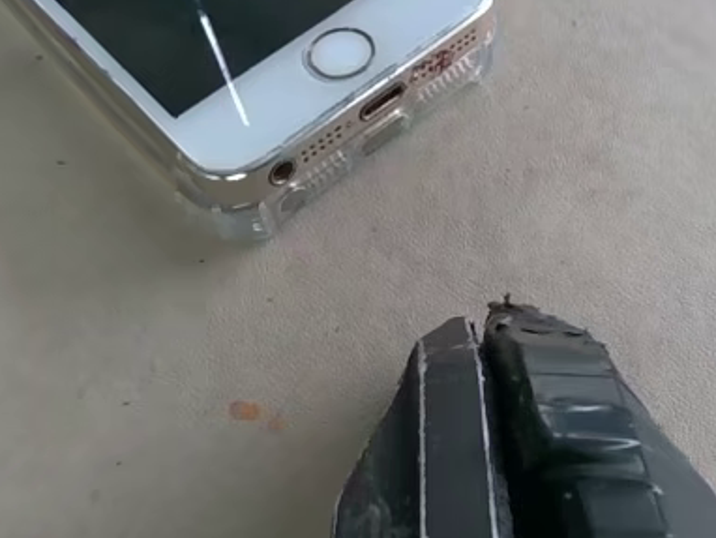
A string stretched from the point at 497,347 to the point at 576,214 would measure 2 in.
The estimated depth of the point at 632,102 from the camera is 5 in.
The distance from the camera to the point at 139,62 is 5 in.
